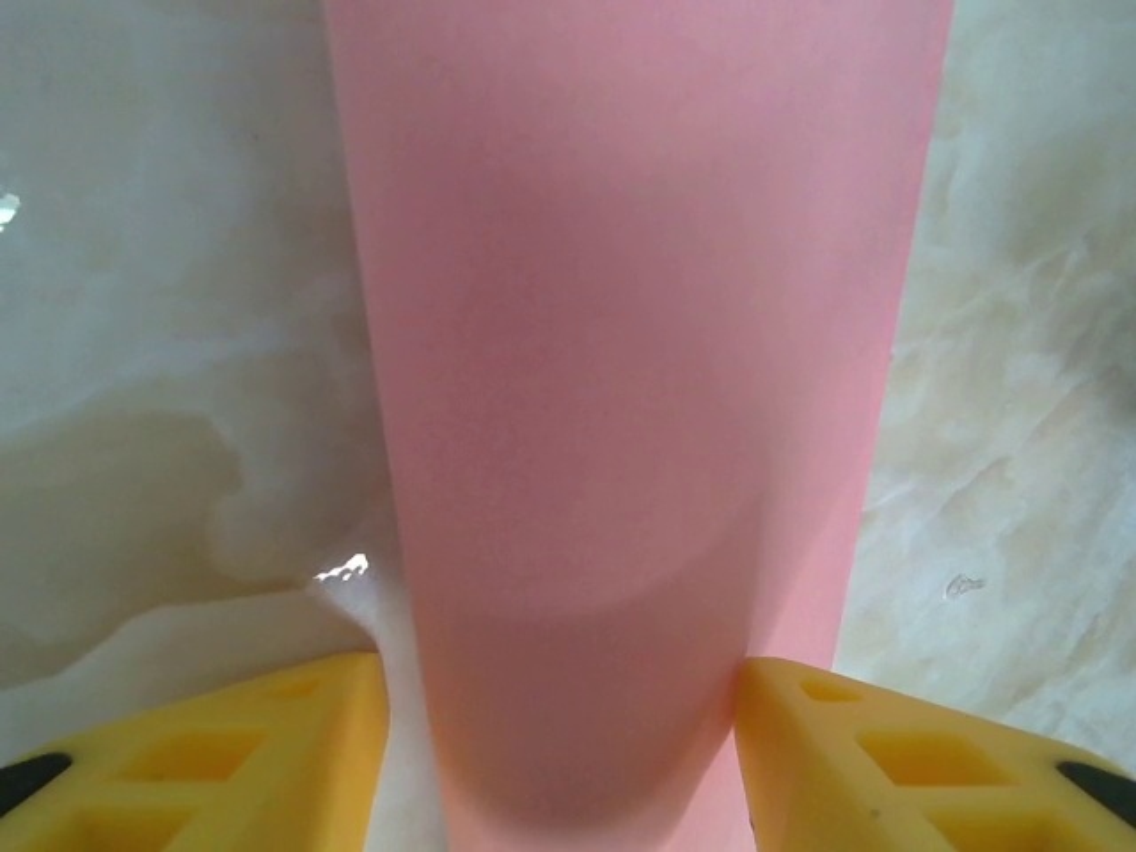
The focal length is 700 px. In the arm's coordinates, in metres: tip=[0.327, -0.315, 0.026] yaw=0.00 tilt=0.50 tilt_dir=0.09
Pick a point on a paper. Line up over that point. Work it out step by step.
Paper: at (639, 354)
Spot straight below the gripper: (560, 684)
Error right in the picture ≈ 0.011 m
Error up in the picture ≈ 0.045 m
Picture right, in the arm's axes = (cos(yaw), sin(yaw)) = (cos(0.00), sin(0.00)) = (1.000, 0.000)
Picture up, in the arm's axes = (-sin(yaw), cos(yaw)) = (0.000, 1.000)
Move = error right × picture right + error up × picture up = 0.011 × (1.000, 0.000) + 0.045 × (0.000, 1.000) = (0.011, 0.045) m
Goal = tip + move = (0.327, -0.315) + (0.011, 0.045) = (0.338, -0.270) m
Length of the move = √(0.011² + 0.045²) = 0.046 m
Lined up already (within 0.02 m)? 0.046 ≥ 0.02, so no
